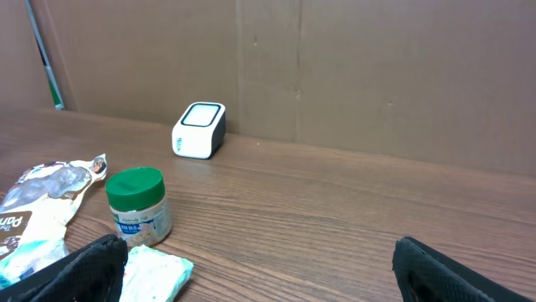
Q: Distance from the jaw tips to the jar along the approach axis?
A: 20.0 centimetres.
Q: so is the jar left of the tool tip or what
A: Yes.
